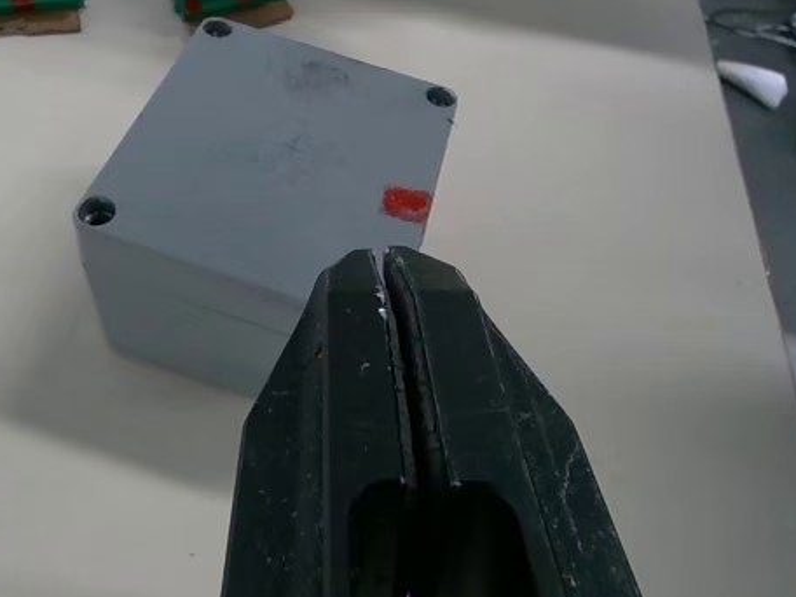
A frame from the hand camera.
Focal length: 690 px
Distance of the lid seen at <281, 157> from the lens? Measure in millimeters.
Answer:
It's roughly 160 mm from the lens.
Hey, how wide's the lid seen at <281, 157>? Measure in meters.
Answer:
0.071 m
